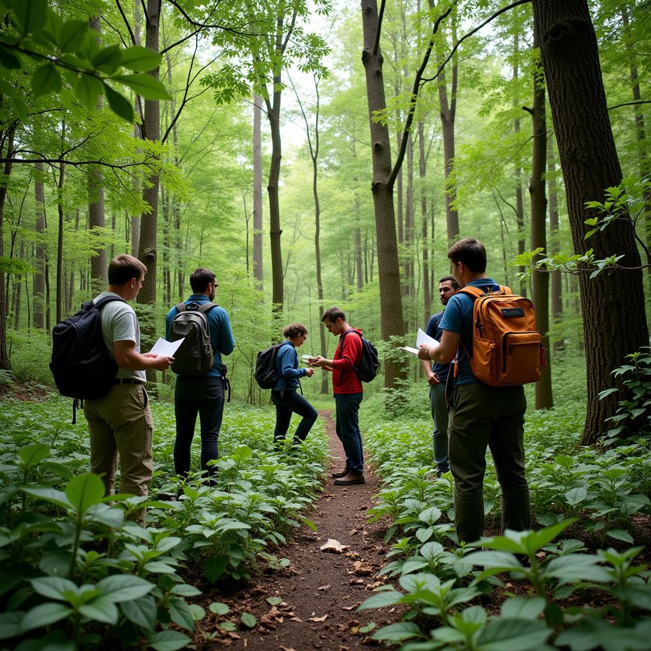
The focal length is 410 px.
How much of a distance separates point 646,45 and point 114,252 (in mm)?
18498

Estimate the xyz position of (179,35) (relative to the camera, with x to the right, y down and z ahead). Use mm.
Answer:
(-5608, -11131, 15664)

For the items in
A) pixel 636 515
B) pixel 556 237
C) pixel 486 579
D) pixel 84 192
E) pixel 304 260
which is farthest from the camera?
pixel 304 260

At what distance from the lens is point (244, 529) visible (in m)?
2.65

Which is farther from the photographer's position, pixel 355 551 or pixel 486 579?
pixel 355 551

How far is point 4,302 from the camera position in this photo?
929cm

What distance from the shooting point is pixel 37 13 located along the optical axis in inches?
47.8

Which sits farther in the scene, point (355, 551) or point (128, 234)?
point (128, 234)

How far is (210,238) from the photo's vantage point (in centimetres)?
1984

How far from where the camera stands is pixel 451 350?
98.6 inches

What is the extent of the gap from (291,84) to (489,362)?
19624 millimetres

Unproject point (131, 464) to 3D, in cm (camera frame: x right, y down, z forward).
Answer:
(-127, 91, 267)

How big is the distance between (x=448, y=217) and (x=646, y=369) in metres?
10.3

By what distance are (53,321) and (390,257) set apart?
779 inches

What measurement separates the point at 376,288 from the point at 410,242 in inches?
111

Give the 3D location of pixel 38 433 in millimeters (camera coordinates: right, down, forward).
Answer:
(-2886, 1090, 4098)

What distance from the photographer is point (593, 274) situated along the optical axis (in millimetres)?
2930

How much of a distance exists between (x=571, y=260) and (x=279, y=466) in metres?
3.06

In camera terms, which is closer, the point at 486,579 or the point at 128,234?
the point at 486,579

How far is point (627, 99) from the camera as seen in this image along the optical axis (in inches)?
413

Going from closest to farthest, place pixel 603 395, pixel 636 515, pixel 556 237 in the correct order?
pixel 636 515
pixel 603 395
pixel 556 237

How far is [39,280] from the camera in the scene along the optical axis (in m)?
18.7

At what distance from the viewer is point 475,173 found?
8.48 meters
